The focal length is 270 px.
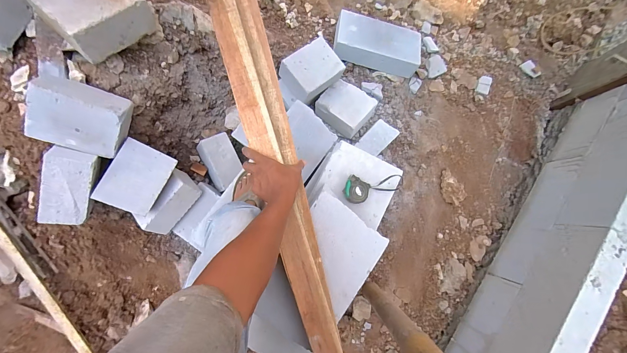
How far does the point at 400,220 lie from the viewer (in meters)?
1.20

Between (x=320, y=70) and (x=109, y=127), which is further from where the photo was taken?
(x=320, y=70)

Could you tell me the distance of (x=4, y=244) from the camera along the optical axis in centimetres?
94.4

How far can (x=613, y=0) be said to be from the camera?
140.6cm

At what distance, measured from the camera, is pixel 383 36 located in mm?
1197

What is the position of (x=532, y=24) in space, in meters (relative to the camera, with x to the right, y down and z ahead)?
(1.139, -0.793, 1.410)

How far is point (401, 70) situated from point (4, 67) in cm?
139.3

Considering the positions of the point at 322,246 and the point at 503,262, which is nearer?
the point at 322,246

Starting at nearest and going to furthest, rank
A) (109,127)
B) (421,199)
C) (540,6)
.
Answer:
(109,127)
(421,199)
(540,6)

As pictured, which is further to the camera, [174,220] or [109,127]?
[174,220]

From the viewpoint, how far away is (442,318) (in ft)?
3.98

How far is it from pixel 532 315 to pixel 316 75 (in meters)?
1.08

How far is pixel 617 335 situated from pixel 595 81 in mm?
1010

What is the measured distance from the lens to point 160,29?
2.630ft

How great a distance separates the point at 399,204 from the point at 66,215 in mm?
1146

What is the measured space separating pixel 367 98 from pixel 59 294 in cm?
141.8

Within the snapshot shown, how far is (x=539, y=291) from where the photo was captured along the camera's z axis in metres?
0.92

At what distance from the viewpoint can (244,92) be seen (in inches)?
21.90

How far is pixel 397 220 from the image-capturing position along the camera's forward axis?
3.916 feet

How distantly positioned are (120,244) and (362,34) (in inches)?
50.62

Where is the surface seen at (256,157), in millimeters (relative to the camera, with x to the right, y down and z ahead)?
(-113, -38, 530)

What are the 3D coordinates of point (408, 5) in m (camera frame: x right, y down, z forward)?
(0.495, -0.889, 1.411)

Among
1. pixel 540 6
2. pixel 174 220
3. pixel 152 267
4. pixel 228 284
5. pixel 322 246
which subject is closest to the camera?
pixel 228 284
